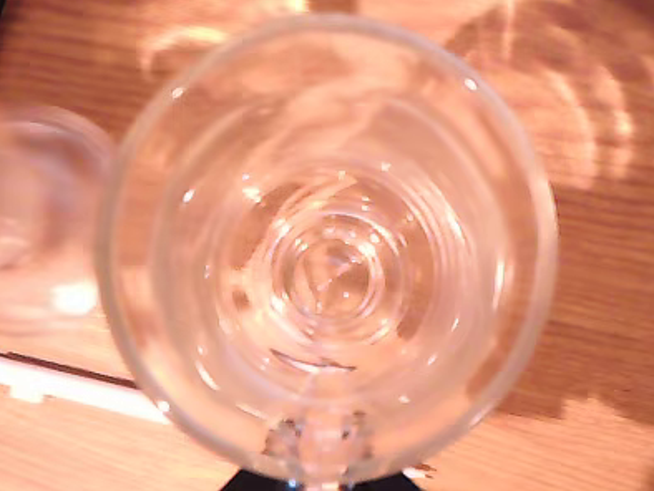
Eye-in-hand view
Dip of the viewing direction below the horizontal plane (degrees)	82
